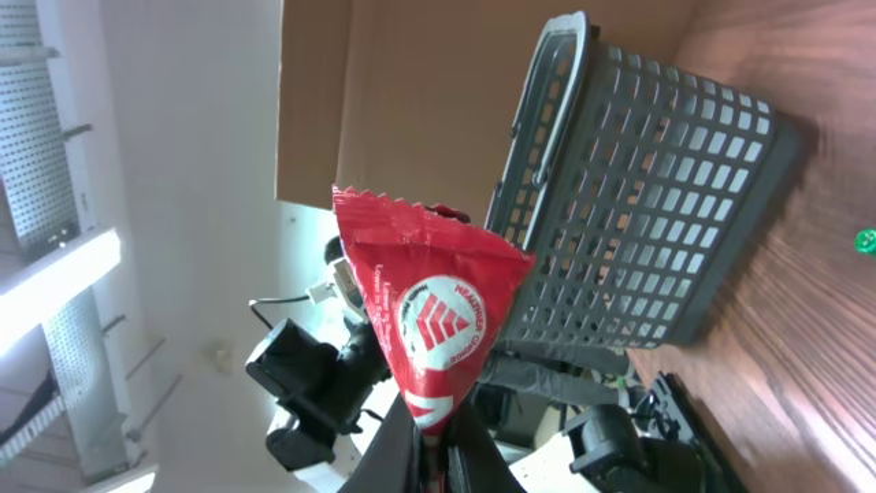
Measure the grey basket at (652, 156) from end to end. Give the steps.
Actual span ≈ 36.5 cm
Edges: (546, 343), (680, 70)
Span in pixels = √((680 - 546)² + (343 - 70)²) = 304 px
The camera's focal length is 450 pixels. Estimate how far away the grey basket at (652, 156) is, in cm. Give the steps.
Depth = focal length × actual span / span in pixels = 450 × 36.5 / 304 = 54.0 cm
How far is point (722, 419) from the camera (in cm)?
51.9
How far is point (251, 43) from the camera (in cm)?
250.1
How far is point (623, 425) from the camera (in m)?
0.473
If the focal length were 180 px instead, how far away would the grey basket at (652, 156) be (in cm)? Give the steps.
Depth = focal length × actual span / span in pixels = 180 × 36.5 / 304 = 21.6 cm
